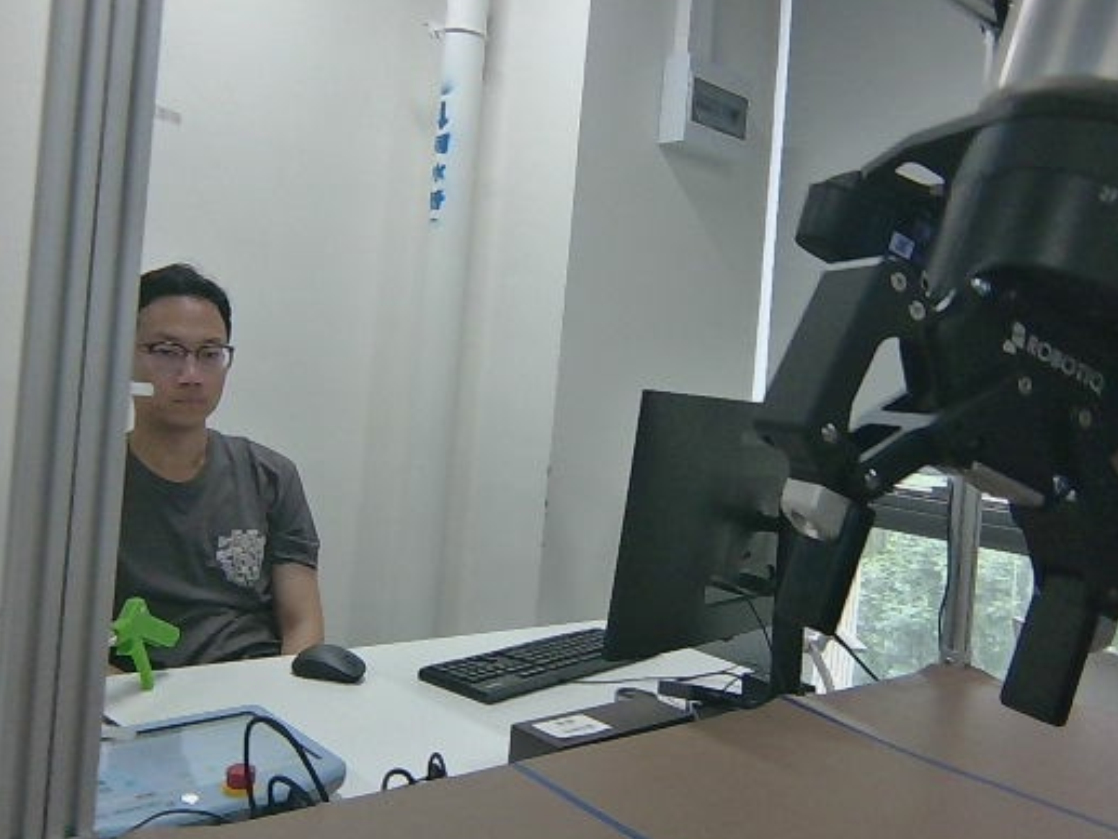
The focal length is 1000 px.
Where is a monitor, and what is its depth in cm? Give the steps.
Location: (701, 556)
Edge pixels: (686, 646), (724, 398)
Size in the image = √((724 − 686)² + (646 − 398)²) = 251 px
Real size ≈ 31.7 cm
Distance = focal length × real size ÷ size in the image = 1000 × 31.7 ÷ 251 = 126.3 cm
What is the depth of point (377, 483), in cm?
293.4
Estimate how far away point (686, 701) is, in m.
1.355
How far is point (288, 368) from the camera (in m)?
2.789
